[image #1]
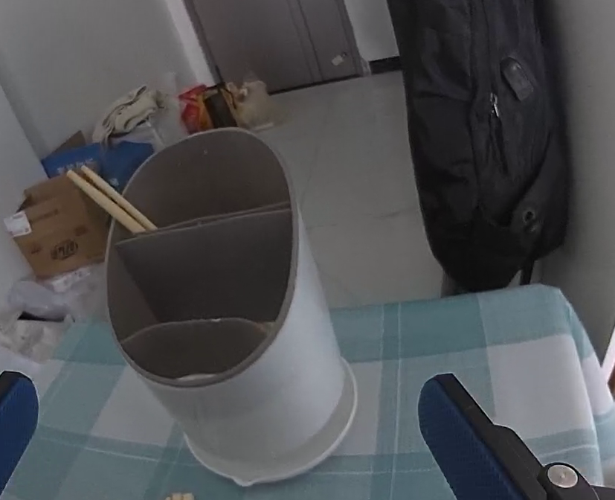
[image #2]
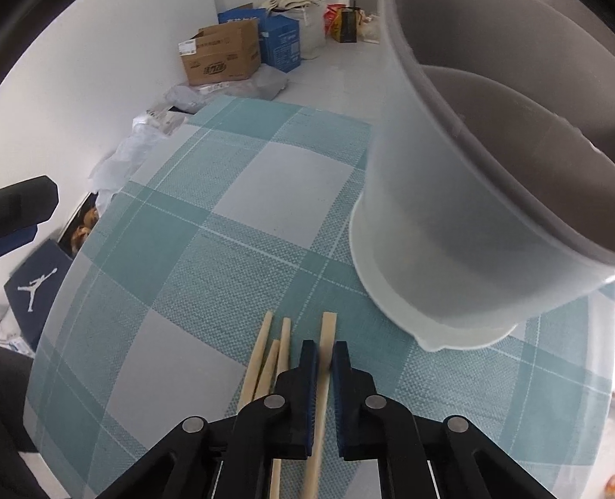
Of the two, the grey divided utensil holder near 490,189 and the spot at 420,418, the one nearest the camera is the grey divided utensil holder near 490,189.
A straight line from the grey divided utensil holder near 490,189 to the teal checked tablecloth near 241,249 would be thirteen centimetres long.
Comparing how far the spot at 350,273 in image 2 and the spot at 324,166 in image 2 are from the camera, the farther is the spot at 324,166 in image 2.
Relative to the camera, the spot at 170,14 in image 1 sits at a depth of two hundred twenty-one centimetres.
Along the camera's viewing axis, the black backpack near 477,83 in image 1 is thirty-six centimetres out.
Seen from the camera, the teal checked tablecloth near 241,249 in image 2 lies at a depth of fifteen centimetres.
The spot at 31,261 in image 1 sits one hundred nine centimetres from the camera.
